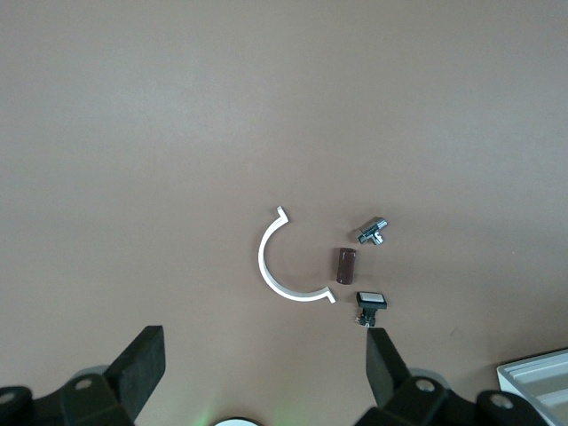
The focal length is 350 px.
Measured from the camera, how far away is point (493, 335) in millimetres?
657

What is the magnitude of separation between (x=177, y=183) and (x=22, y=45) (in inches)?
13.27

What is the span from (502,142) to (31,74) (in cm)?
81.6

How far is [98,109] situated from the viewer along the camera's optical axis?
1.929 ft

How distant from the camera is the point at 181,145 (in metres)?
0.598

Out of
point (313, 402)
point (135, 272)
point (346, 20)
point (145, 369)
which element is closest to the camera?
point (145, 369)

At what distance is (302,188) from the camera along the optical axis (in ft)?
1.998

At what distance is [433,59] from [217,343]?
0.638 m

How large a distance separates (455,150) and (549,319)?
379 millimetres

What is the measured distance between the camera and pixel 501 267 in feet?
2.073

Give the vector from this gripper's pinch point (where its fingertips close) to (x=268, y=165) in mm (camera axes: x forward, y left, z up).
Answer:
(438, 22, 152)

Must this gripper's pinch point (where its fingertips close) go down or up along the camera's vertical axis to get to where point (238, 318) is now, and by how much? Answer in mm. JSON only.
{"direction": "down", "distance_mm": 131}

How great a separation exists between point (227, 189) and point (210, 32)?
261mm

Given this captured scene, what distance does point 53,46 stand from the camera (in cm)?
57.1

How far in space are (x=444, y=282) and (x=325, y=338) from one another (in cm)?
24.7

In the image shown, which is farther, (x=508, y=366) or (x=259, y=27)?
(x=508, y=366)

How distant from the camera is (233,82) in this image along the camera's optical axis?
0.578 metres

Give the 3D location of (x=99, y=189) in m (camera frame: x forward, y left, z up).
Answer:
(0.613, 0.335, 0.049)

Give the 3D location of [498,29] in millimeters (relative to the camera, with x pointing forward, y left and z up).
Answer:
(559, -347, 307)

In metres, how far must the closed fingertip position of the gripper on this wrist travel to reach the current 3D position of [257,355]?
0.546

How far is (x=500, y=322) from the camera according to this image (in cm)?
65.2

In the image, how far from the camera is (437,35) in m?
0.562

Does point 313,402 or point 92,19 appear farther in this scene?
point 313,402

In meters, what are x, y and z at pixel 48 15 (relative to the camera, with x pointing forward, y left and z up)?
(0.563, 0.392, 0.331)

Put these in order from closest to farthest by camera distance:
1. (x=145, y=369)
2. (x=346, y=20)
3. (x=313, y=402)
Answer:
(x=145, y=369) < (x=346, y=20) < (x=313, y=402)

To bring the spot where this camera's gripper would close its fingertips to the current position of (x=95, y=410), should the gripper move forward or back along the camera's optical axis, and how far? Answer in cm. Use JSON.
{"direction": "back", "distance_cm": 6.6}

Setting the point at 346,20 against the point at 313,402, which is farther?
the point at 313,402
